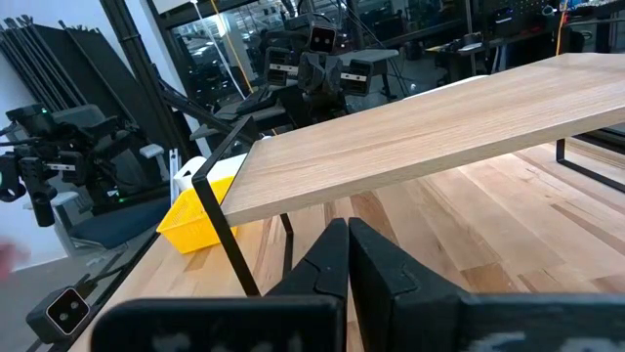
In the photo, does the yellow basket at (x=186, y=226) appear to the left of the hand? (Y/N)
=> Y
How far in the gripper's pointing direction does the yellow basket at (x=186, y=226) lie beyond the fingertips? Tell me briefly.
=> It's 32.9cm.
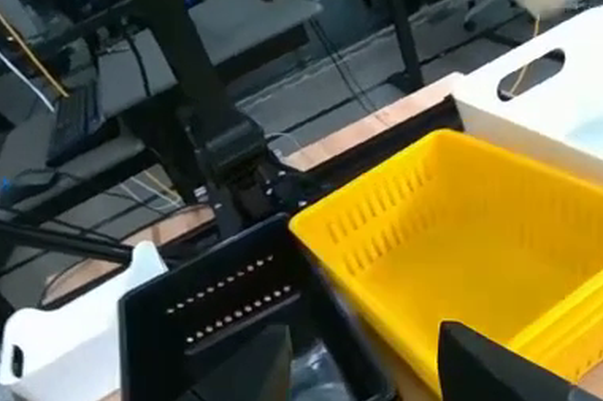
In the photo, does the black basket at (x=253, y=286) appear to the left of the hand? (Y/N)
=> Y
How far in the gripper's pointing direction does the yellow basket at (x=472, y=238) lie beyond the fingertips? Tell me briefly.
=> It's 19.7cm.
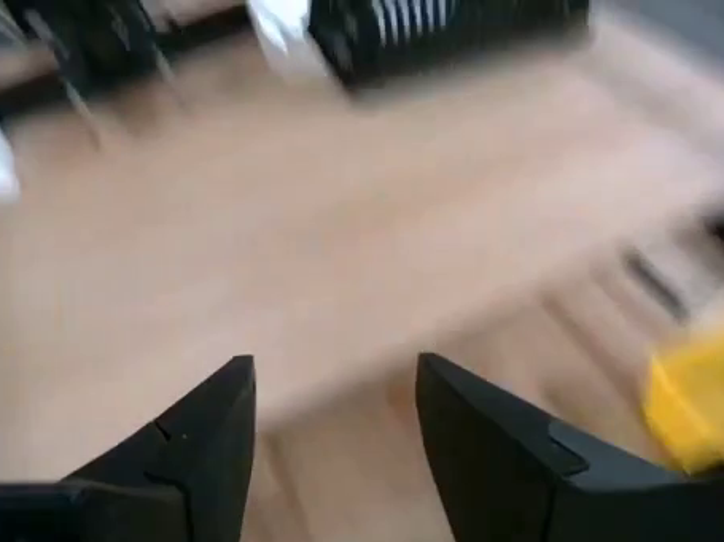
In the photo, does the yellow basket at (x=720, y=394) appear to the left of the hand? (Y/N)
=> N
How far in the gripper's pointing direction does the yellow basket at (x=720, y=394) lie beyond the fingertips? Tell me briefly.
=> It's 18.3cm.
